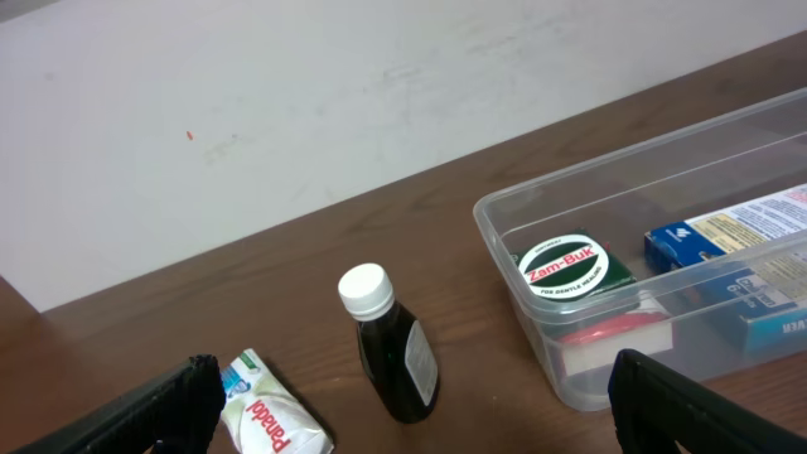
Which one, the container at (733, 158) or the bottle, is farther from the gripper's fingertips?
The container

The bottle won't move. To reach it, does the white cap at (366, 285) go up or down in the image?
Down

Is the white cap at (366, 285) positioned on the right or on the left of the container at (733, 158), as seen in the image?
Left

